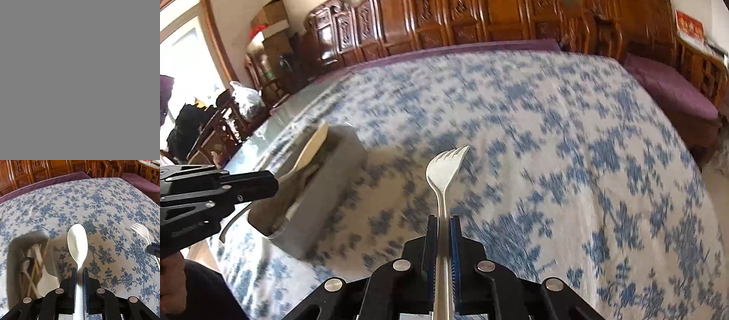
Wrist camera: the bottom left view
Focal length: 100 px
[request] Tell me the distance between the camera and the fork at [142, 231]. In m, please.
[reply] 0.183
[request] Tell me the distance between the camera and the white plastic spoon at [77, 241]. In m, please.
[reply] 0.153
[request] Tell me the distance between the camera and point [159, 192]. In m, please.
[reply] 0.847
